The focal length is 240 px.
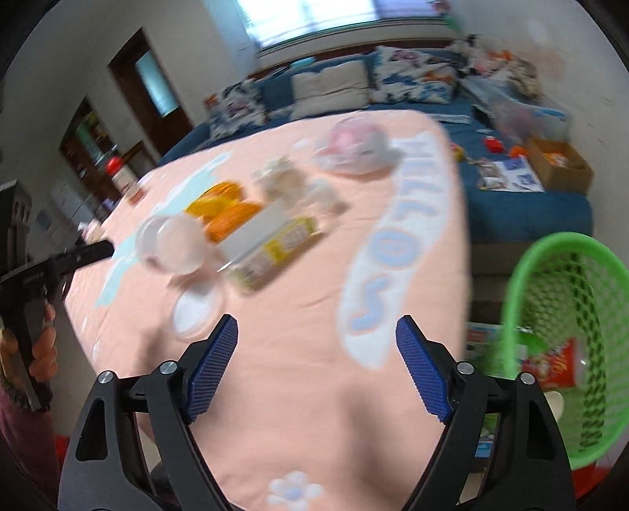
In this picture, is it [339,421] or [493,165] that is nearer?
[339,421]

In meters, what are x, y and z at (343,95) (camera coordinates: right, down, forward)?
(0.191, -1.116, 1.440)

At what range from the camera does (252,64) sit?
1.872 meters

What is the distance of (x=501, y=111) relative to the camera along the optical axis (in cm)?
68.0

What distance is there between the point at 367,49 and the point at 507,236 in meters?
1.833

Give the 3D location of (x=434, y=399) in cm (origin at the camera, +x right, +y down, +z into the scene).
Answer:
(4.1, 5.0, 6.5)

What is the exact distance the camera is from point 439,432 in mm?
123

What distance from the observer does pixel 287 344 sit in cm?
20.7

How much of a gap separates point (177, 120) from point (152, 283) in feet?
9.777

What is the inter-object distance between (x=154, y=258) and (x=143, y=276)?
16.2 centimetres

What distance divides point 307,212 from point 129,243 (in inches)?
19.45

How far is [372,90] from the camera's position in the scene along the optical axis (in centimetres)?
140.0

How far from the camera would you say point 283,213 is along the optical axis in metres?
0.276

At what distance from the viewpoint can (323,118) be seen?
0.544m

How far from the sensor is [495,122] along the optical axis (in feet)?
2.579

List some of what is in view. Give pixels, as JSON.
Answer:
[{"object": "green mesh basket", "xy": [566, 315]}]

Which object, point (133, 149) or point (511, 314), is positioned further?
point (133, 149)

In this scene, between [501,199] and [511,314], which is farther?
[501,199]
